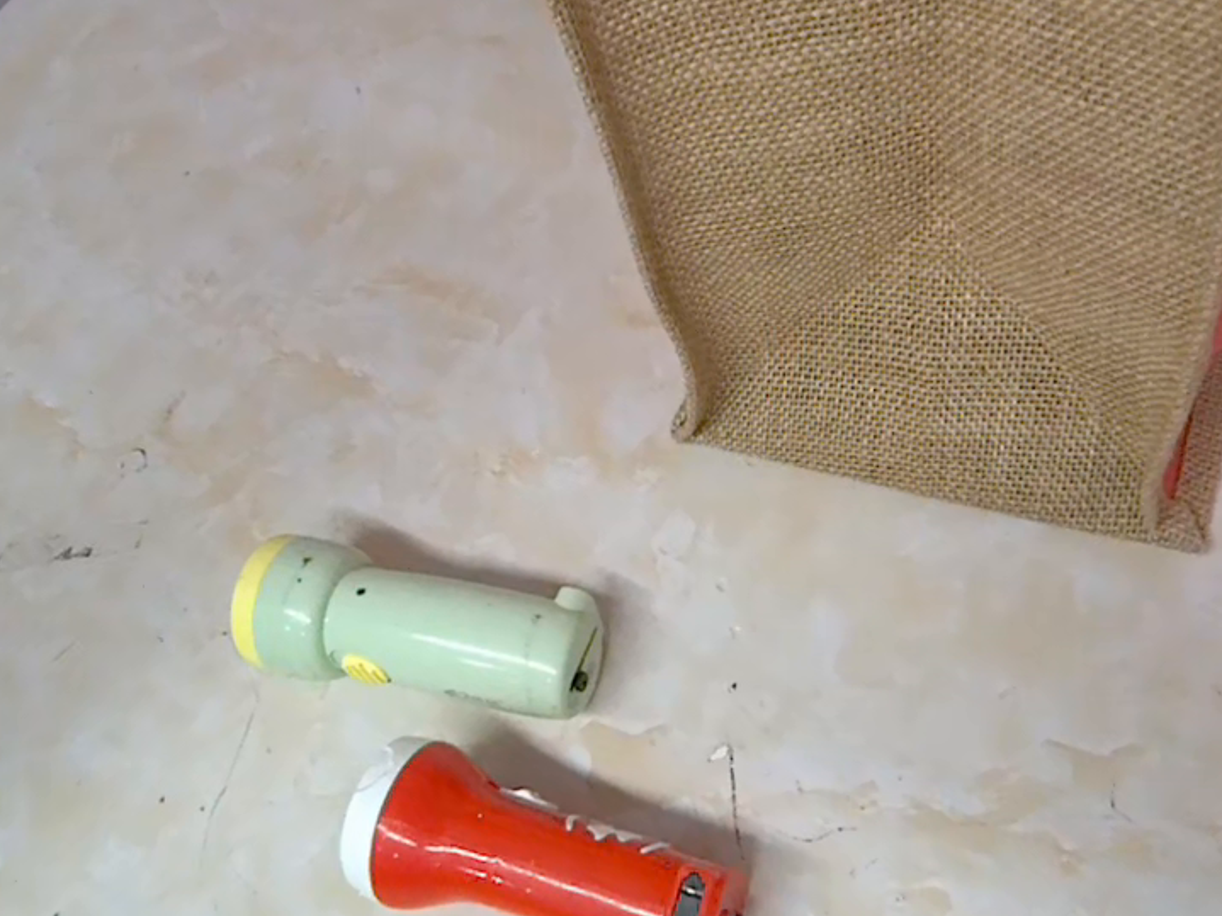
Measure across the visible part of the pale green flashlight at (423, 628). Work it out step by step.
Physical size ≈ 12.7 cm
Edge pixels: (233, 594), (602, 661)
Size in the image = √((602 - 233)² + (661 - 594)²) = 375 px
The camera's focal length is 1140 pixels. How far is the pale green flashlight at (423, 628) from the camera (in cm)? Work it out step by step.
Depth = focal length · physical size / size in the image = 1140 · 12.7 / 375 = 38.6 cm
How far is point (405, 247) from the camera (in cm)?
49.8
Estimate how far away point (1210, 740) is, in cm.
34.6
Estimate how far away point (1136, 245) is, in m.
0.283
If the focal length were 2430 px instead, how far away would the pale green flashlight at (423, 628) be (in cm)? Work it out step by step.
Depth = focal length · physical size / size in the image = 2430 · 12.7 / 375 = 82.3 cm
